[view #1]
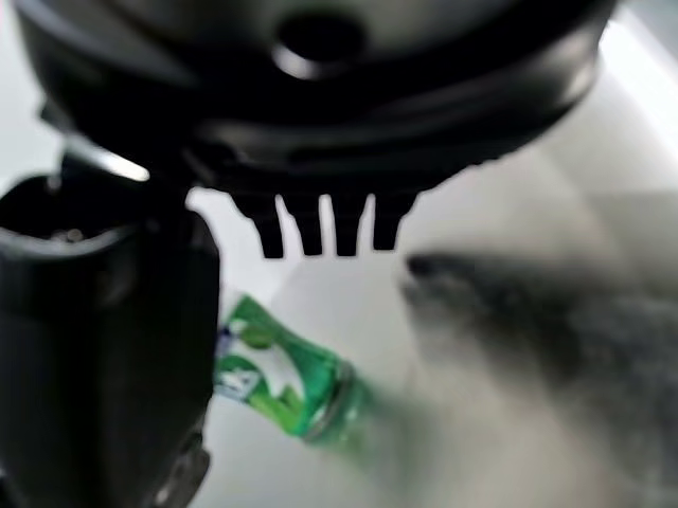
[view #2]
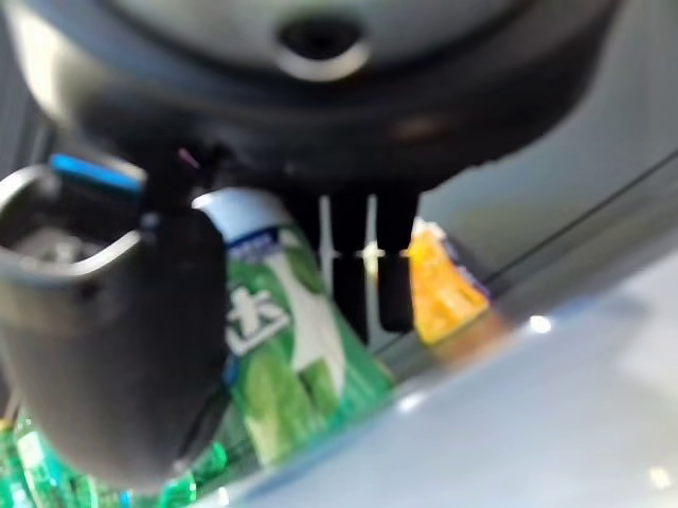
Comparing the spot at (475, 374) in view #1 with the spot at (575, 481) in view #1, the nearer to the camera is the spot at (575, 481) in view #1.
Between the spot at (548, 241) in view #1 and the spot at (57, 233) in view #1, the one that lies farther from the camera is the spot at (548, 241) in view #1.
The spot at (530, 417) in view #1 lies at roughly 85 mm from the camera.
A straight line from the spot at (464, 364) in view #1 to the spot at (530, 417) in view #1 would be 26 mm long.
